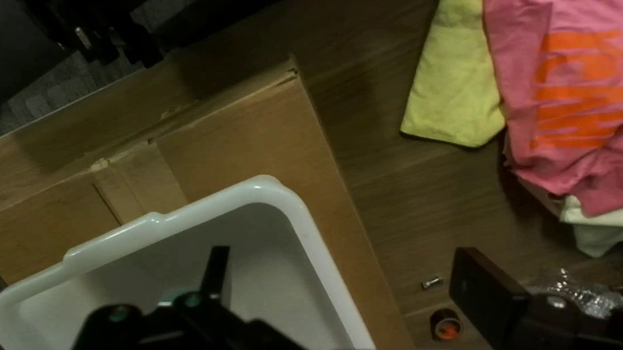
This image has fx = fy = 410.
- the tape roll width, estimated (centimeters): 5.2
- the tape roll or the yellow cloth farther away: tape roll
